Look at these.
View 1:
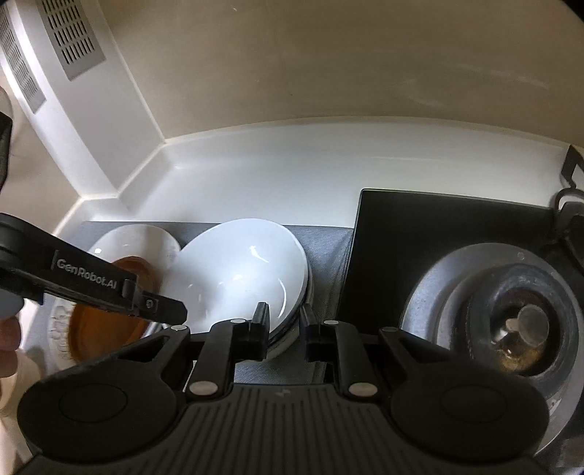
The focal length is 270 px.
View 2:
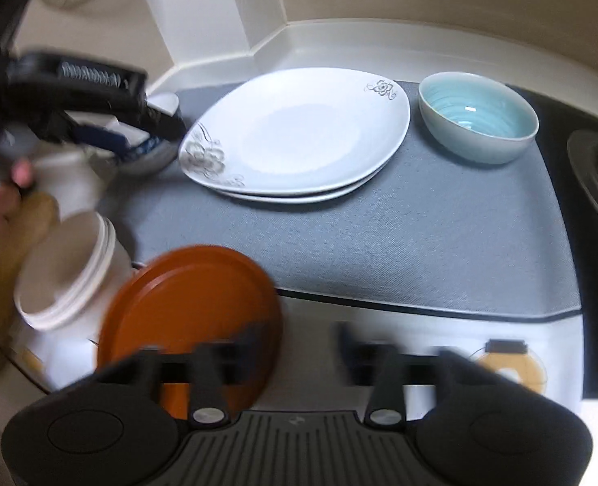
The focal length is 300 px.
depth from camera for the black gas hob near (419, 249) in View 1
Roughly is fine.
24 centimetres.
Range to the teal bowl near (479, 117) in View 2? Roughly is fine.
26 centimetres.
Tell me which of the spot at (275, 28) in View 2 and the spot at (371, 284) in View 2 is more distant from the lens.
The spot at (275, 28) in View 2.
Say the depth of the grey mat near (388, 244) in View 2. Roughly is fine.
21 centimetres.
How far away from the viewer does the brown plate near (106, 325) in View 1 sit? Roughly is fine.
26 centimetres.
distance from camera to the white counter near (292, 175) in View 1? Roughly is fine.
36 centimetres.
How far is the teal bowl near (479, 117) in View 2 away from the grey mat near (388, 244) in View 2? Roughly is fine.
19 centimetres.
